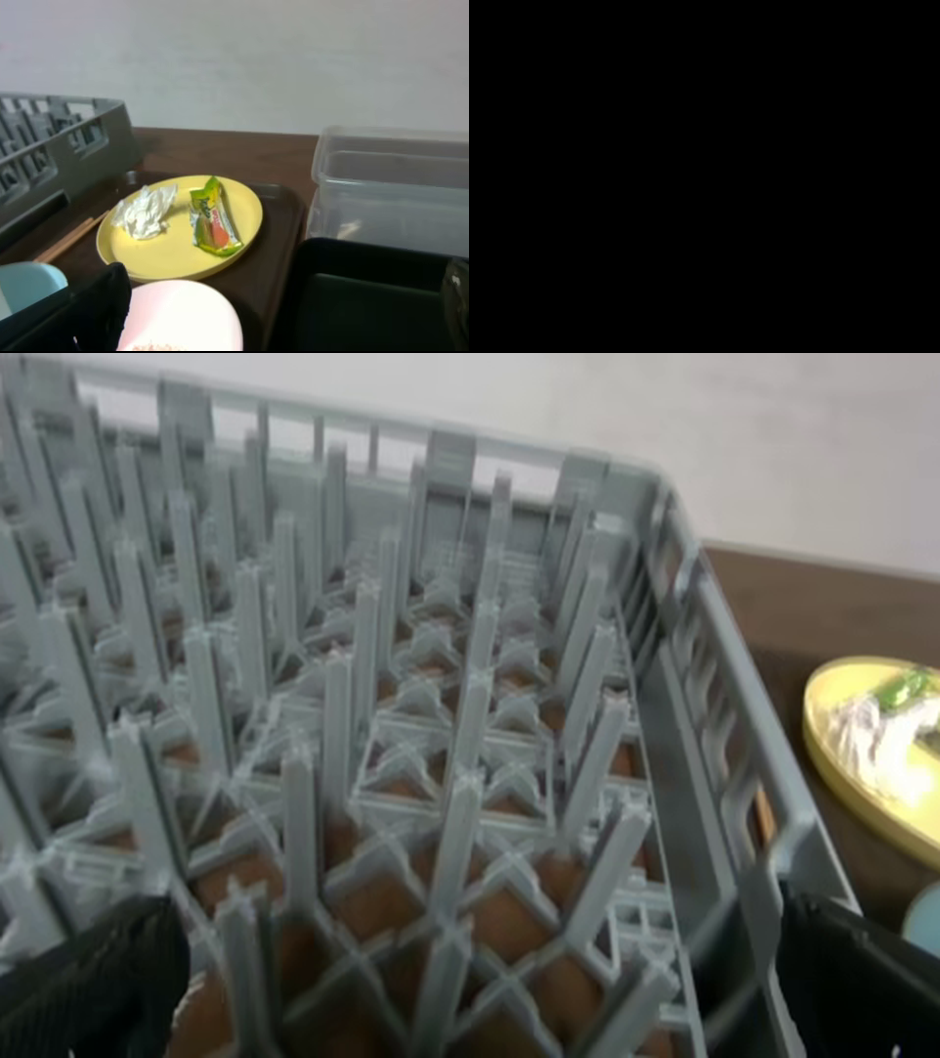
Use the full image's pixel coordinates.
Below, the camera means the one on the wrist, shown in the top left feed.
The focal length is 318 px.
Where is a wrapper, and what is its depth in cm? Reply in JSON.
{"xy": [212, 219], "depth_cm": 37.3}
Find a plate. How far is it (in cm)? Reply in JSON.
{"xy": [166, 255], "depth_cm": 34.1}
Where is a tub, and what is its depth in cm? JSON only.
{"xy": [458, 196], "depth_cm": 35.5}
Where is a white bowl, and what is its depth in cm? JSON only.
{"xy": [179, 317], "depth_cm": 25.0}
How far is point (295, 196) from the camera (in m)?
0.419
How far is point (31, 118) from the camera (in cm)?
54.9
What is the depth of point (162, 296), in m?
0.251
